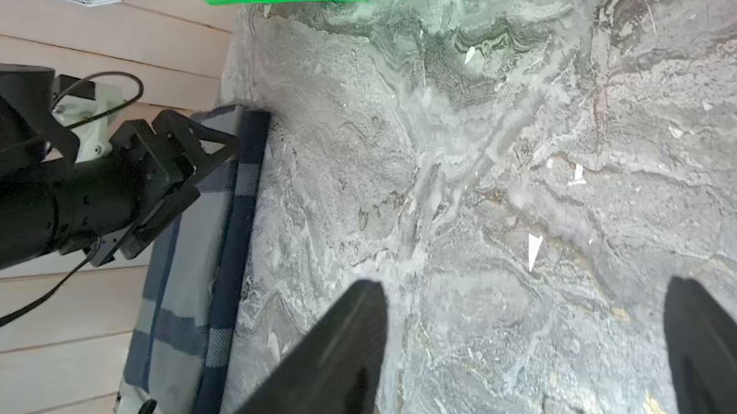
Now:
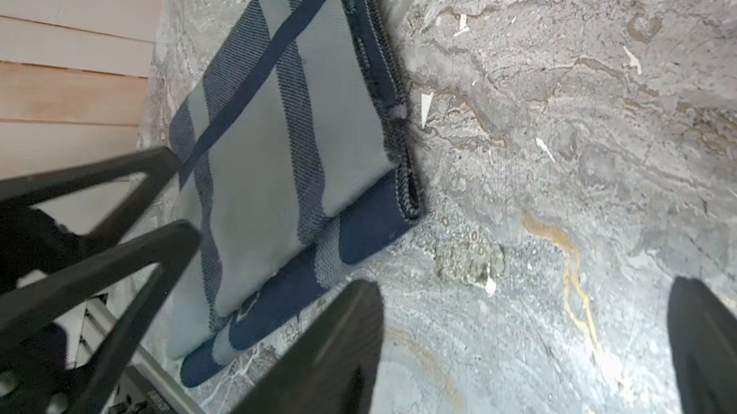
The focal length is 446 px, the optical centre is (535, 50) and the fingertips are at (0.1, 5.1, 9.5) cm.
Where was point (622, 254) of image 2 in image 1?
out of view
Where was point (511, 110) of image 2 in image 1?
[634, 285]
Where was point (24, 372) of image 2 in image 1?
out of view
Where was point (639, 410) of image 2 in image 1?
out of view
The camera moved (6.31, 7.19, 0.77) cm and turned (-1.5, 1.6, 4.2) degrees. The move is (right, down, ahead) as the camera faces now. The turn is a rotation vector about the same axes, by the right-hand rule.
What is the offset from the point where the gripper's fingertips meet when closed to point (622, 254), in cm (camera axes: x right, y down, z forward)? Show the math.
In image 1: out of view, so can't triangulate
Estimated depth ≈ 17.5 cm
Right of the camera ≈ 3.4 cm
Down from the camera ≈ 7.5 cm
From the fingertips = (right, down, depth) − fingertips = (3.4, 7.5, 17.5) − (0.1, 5.1, 9.5) = (3.3, 2.4, 8.0) cm
Between the fingers? no
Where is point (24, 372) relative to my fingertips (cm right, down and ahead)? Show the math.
In image 1: out of view, so can't triangulate
Estimated depth ≈ 15.7 cm
Right of the camera ≈ -18.1 cm
Down from the camera ≈ 10.6 cm
From the fingertips = (right, down, depth) − fingertips = (-18.1, 10.6, 15.7) − (0.1, 5.1, 9.5) = (-18.2, 5.5, 6.2) cm
Between the fingers? no
